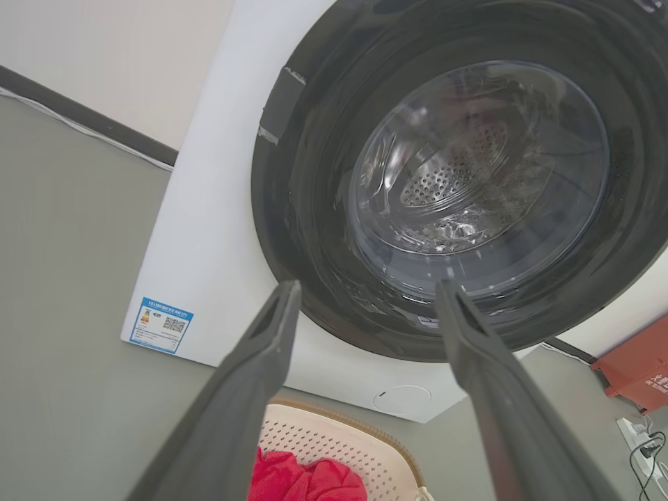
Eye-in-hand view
is the camera less than 90 cm away from point 42,447

yes

Let me check the distance from point 38,483 to point 162,239. Roughly is fine.

around 31 cm

In this picture, how far from the camera is point 38,483? Roughly is fine.

around 40 cm

How far from the camera would you say point 492,146 is? Roughly is fine.

around 37 cm

Work out how far point 162,239 is from the camera's viewpoint. Roughly is fine.

around 41 cm

Which of point 81,189 and point 286,249 is at the front, depth-wise?

point 286,249

